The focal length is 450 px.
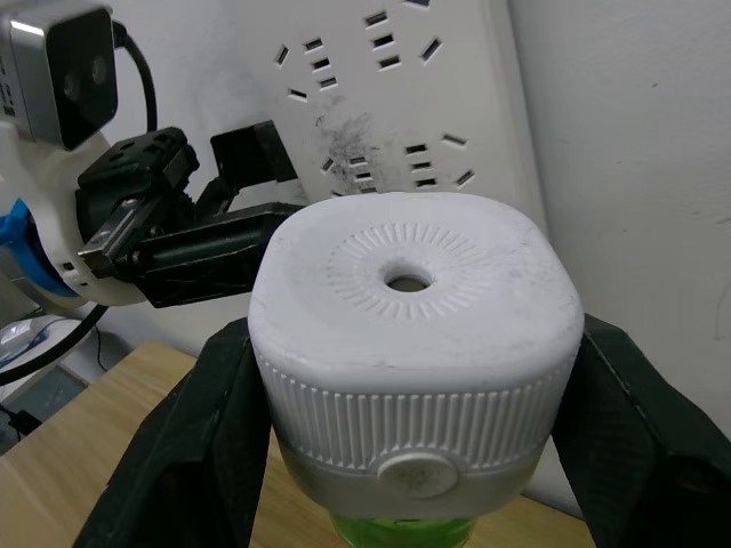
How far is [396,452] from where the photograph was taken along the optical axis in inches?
2.71

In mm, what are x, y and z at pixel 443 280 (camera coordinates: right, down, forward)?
(14, 1, 81)

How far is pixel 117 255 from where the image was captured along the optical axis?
149 mm

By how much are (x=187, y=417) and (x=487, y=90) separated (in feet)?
0.40

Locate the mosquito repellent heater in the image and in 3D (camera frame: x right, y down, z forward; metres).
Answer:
(411, 343), at (0.007, 0.010, 0.067)

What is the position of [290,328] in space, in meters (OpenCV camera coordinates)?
(-0.012, 0.008, 0.070)

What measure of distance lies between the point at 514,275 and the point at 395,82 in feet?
0.30

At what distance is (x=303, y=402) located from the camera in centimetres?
6.8

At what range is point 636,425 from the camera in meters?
0.06

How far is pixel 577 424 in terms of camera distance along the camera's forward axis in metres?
0.08

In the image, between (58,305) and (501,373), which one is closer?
(501,373)

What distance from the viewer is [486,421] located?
67 mm

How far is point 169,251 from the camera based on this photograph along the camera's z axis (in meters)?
0.15

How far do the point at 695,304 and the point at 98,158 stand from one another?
0.24 meters

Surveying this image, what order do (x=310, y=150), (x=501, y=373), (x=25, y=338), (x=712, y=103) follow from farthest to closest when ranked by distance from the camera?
1. (x=25, y=338)
2. (x=310, y=150)
3. (x=712, y=103)
4. (x=501, y=373)

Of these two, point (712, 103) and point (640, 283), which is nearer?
point (712, 103)

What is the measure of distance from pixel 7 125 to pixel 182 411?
0.13m

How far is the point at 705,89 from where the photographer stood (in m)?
0.13
